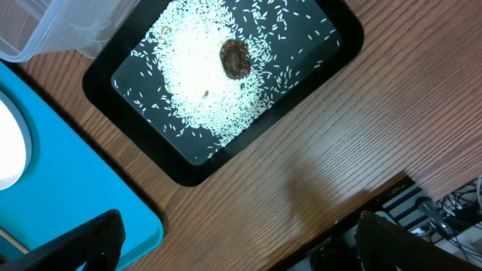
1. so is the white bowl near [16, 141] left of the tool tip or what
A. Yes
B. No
A. Yes
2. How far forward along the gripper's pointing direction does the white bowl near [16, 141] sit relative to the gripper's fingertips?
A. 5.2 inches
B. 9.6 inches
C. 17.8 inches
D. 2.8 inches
B. 9.6 inches
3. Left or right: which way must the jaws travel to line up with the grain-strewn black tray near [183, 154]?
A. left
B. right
A. left
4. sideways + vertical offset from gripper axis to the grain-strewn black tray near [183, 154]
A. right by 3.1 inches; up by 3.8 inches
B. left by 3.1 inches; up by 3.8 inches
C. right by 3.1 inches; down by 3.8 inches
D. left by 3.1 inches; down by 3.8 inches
D. left by 3.1 inches; down by 3.8 inches
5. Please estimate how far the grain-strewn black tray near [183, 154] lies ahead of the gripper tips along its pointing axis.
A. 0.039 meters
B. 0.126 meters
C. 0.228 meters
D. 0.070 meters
C. 0.228 meters
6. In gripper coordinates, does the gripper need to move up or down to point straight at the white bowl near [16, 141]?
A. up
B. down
B. down
